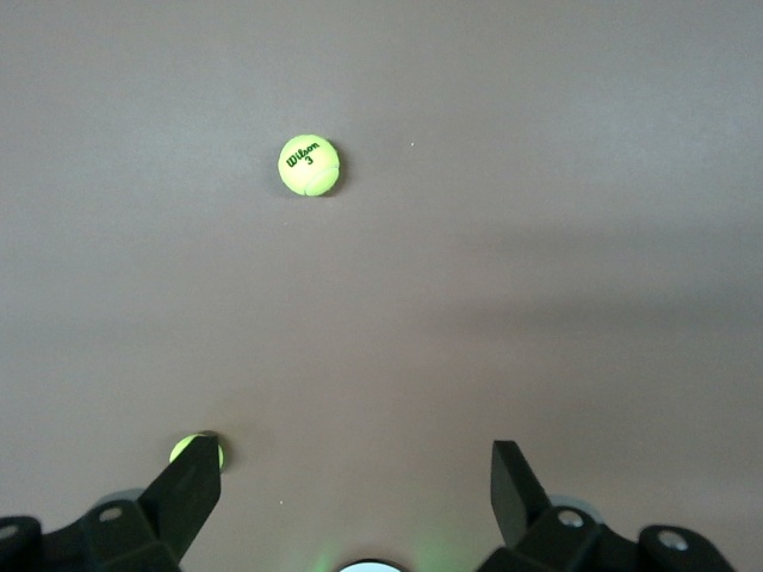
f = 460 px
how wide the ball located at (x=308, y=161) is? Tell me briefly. Looks like 6.7 cm.
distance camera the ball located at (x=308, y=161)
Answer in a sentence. It's roughly 50.2 cm from the lens.
